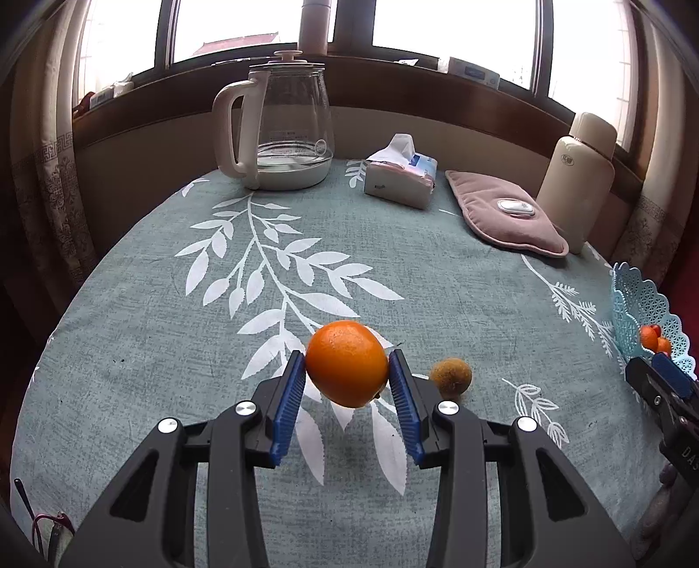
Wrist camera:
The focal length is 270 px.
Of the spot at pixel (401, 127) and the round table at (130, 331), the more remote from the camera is the spot at pixel (401, 127).
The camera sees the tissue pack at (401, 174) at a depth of thirteen inches.
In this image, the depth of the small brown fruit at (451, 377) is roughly six inches.
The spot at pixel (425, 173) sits thirteen inches from the camera.
